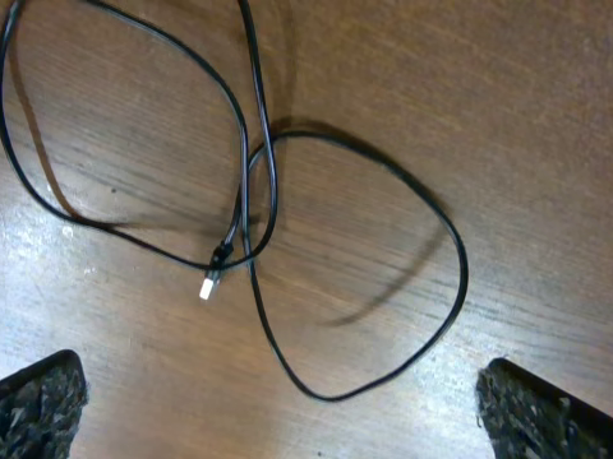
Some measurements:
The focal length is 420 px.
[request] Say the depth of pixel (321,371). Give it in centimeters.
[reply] 24.8 centimeters
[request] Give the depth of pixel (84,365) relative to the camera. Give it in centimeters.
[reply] 26.4 centimeters
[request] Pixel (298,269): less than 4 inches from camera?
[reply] No
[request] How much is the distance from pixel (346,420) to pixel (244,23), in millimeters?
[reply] 233 millimeters
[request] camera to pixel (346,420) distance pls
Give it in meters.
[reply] 0.264 meters
